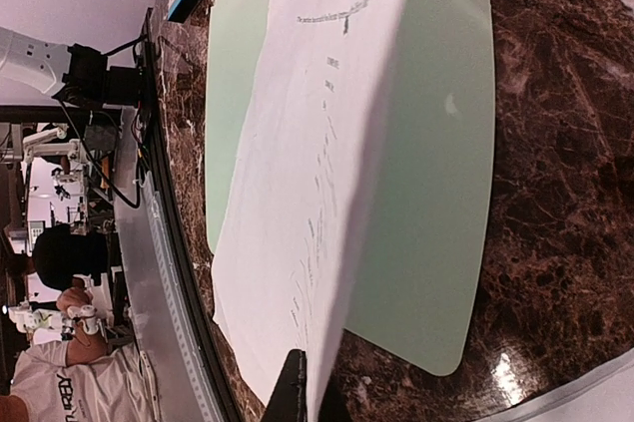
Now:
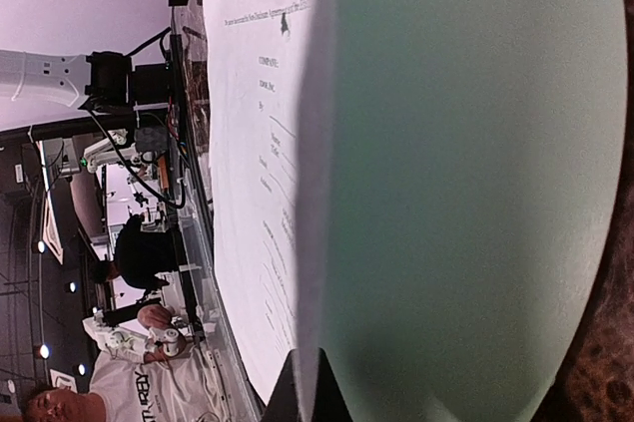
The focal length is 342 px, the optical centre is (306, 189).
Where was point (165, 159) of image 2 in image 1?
[109, 159]
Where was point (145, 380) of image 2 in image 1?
[68, 384]
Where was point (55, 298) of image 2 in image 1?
out of view
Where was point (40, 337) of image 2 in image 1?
out of view
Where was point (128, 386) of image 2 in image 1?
[50, 390]
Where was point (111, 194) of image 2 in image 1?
[34, 188]
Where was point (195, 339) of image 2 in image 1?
[118, 344]
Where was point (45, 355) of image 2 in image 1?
out of view
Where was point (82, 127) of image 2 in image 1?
[33, 115]
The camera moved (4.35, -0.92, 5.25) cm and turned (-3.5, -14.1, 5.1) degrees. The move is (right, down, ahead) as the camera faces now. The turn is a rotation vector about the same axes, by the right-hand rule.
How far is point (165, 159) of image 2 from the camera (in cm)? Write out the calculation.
Match in image 1: (109, 159)
Lens distortion: too large to triangulate
Estimated depth ≈ 87.1 cm
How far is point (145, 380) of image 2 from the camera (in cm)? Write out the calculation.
Match in image 1: (68, 384)
Lens distortion: too large to triangulate
Estimated depth ≈ 87.6 cm
